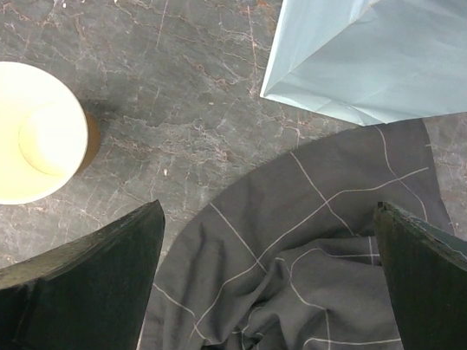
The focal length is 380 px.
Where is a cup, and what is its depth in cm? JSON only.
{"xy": [7, 122], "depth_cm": 28.4}
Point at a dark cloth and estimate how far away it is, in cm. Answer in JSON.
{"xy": [269, 304], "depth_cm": 31.4}
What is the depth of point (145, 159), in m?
0.334
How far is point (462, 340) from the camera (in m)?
0.082
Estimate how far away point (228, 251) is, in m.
0.344
